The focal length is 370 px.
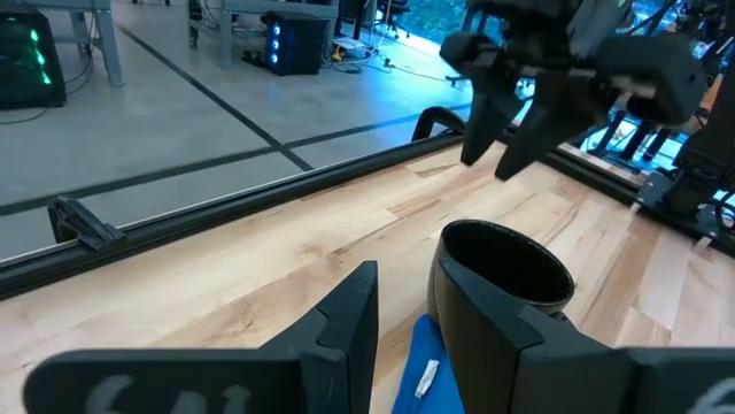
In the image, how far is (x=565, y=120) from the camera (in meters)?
0.255

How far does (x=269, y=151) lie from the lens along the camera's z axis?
2.305 meters

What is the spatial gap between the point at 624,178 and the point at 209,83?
303.2 centimetres

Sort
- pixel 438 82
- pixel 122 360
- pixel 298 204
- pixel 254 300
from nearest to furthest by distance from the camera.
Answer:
1. pixel 122 360
2. pixel 254 300
3. pixel 298 204
4. pixel 438 82

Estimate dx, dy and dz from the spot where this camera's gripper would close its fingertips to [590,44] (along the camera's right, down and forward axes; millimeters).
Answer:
(134, -128, 132)

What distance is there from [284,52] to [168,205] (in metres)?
2.239

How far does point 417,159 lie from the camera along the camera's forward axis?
2.083ft

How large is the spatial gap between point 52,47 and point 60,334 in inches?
101.80

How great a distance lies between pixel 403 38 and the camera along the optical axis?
19.067 ft

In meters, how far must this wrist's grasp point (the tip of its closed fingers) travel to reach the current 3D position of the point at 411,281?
0.288

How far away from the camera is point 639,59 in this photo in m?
0.200

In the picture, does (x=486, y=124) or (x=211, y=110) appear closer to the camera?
(x=486, y=124)

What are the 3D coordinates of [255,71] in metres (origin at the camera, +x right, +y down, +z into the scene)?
(-1.078, -1.290, 3.445)

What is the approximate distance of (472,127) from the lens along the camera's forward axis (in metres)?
0.295

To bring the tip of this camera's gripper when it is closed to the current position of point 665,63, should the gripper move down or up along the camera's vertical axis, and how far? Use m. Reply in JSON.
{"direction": "up", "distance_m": 0.095}

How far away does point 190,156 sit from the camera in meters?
2.058

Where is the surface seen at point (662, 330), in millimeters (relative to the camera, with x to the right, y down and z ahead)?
(327, 135, 413)

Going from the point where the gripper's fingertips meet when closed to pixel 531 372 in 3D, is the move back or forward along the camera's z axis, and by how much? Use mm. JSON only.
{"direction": "back", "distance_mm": 55}

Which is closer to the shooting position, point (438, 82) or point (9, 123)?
point (9, 123)

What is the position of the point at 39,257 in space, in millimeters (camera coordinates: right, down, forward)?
(-267, 37, 296)

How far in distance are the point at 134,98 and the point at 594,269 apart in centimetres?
286.8

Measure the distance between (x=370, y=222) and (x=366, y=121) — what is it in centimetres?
269.7

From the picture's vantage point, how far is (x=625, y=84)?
8.47 inches

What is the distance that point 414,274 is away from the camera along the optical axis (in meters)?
0.400

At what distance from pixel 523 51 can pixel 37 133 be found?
250.2 centimetres

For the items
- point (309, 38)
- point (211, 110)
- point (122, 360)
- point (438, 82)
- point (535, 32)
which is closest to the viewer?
point (122, 360)

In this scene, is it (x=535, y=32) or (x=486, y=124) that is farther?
(x=486, y=124)
